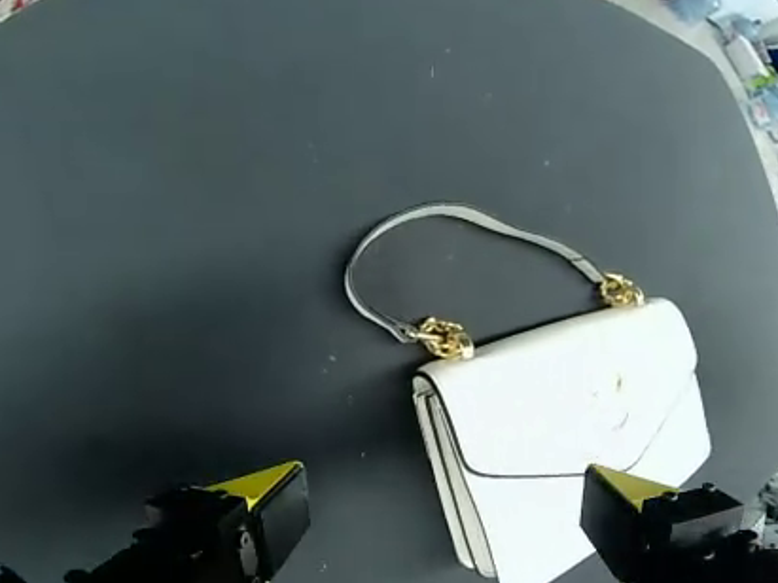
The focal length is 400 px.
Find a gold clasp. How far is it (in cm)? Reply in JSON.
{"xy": [442, 337], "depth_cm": 22.0}
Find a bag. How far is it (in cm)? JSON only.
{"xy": [540, 404], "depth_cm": 19.8}
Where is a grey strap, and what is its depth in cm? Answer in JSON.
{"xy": [404, 332], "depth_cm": 22.2}
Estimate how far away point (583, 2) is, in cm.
34.1
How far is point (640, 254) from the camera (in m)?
0.314
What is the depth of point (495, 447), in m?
0.185
